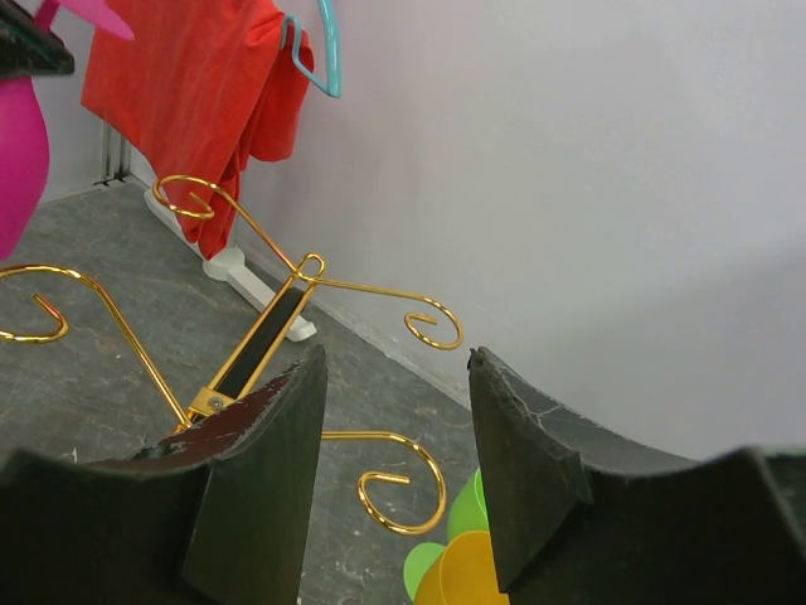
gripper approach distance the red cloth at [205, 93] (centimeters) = 34.2
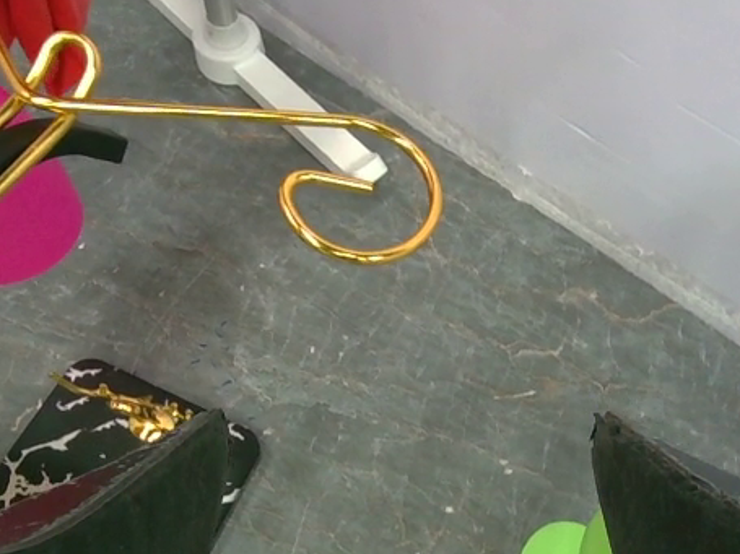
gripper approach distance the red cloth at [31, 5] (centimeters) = 23.1
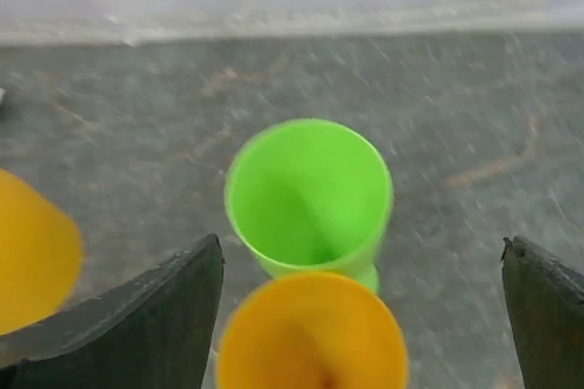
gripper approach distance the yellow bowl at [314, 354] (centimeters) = 4.6
